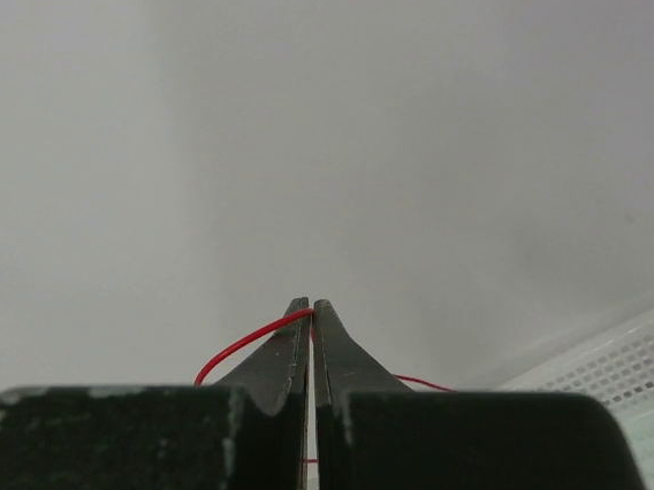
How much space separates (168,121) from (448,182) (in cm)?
19.1

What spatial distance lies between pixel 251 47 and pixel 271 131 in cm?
5.2

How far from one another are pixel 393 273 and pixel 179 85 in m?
0.216

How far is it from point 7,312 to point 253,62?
12.31 inches

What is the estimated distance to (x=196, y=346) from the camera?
16.90 inches

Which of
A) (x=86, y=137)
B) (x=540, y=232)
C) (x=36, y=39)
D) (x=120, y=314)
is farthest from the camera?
(x=120, y=314)

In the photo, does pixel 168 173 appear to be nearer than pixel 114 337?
Yes

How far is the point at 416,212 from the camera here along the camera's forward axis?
335 millimetres

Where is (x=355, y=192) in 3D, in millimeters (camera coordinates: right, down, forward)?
(20, -37, 321)

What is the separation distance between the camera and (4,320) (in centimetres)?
38.7

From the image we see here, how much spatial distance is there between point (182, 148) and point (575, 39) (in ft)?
0.794

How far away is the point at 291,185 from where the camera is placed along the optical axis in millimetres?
314

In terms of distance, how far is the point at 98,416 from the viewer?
3.2cm

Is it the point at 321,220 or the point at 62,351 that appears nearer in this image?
the point at 321,220

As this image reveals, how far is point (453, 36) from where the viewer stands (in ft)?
0.832

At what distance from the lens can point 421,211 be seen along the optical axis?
33.5 centimetres

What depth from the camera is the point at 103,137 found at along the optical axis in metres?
0.281

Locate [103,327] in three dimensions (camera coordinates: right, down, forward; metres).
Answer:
(-0.204, 0.075, 0.402)

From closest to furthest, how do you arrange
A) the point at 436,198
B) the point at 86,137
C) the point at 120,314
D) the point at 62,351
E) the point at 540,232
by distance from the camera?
the point at 86,137, the point at 436,198, the point at 540,232, the point at 120,314, the point at 62,351

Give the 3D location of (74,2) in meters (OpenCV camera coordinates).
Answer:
(-0.131, -0.125, 0.230)

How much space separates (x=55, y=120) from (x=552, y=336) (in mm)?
463

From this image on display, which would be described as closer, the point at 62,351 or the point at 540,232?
the point at 540,232

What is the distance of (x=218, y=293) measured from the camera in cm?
38.2
